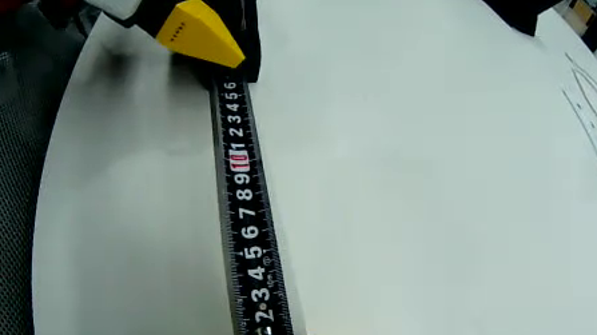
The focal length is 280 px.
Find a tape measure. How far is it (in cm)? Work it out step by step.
Location: (254, 267)
Opposite edges: (221, 224), (271, 216)
Span in pixels = sqrt((271 - 221)**2 + (224 - 216)**2) = 51 px
True span ~ 2.4 cm
Distance from the camera = focal length * true span / span in pixels = 280 * 2.4 / 51 = 13.2 cm
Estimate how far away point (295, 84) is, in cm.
17.8
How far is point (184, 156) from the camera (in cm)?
16.2
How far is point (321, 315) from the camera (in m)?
0.127
